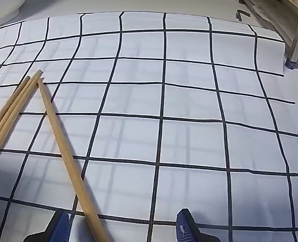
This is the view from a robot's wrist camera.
**So how far away from us is the single splayed chopstick at x=83, y=190 in this picture? Roughly is fine. Reply in plain English.**
The camera is separated from the single splayed chopstick at x=83, y=190 by 0.13 m.

**The single splayed chopstick at x=83, y=190 is how far from point x=221, y=128? Roughly is fine. Reply in plain English.**
The estimated distance from the single splayed chopstick at x=83, y=190 to point x=221, y=128 is 0.11 m.

**Give the depth of point x=259, y=97 relative to the camera. Roughly is fine. Reply in plain English.**
From the look of it, point x=259, y=97 is 0.19 m from the camera.

**From where this photo was taken, how far away is point x=46, y=206? Roughly is fine. Reply in plain English.**
The camera is separated from point x=46, y=206 by 0.13 m.

**the depth at point x=192, y=187? Roughly is fine. Reply in plain English.**
From the viewpoint of this photo, point x=192, y=187 is 0.14 m away.

**Depth estimate for point x=219, y=77, please. Roughly is fine. Reply in plain English.**
Point x=219, y=77 sits 0.21 m from the camera.

**Estimate the distance from the camera to point x=271, y=161. Roughly is fine. Reply in plain English.**
Point x=271, y=161 has a depth from the camera of 0.15 m.

